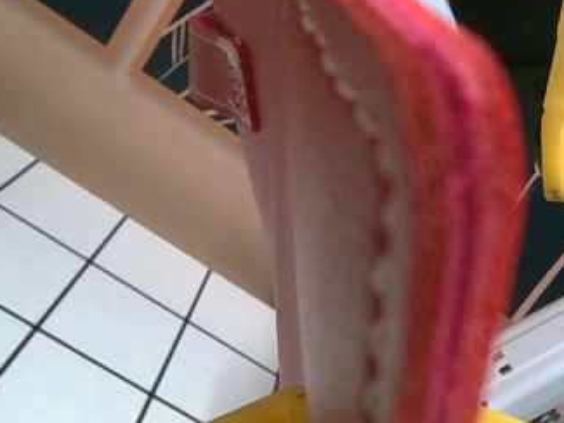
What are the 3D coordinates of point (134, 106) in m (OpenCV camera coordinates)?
(-0.152, -0.111, 0.730)

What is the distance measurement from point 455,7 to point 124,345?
1.520ft

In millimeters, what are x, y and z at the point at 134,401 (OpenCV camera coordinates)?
(-109, 142, 536)

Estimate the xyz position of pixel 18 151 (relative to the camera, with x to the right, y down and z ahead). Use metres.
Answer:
(-0.252, -0.059, 0.685)

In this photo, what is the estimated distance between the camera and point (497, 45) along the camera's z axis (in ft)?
0.559

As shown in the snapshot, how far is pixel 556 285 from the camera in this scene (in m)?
0.742

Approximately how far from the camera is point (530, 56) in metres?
0.168

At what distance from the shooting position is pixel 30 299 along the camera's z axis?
0.554 m

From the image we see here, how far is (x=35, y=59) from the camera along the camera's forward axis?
72.4 centimetres

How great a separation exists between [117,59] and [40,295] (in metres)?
0.268

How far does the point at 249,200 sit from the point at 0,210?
0.250 metres

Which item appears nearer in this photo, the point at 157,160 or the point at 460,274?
the point at 460,274

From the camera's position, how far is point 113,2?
0.689 m

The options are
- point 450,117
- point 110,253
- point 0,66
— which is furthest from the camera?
point 0,66

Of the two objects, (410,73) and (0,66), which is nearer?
(410,73)

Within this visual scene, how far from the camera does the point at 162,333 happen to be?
0.609 meters

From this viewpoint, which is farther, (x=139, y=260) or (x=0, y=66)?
(x=0, y=66)

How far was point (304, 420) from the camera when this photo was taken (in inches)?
3.21

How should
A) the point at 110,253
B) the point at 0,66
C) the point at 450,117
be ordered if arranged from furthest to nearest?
the point at 0,66
the point at 110,253
the point at 450,117

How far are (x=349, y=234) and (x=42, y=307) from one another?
0.539 m

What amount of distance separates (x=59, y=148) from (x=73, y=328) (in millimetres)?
269

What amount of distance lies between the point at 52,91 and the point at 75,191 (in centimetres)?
12.2

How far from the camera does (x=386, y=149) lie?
1.76 inches
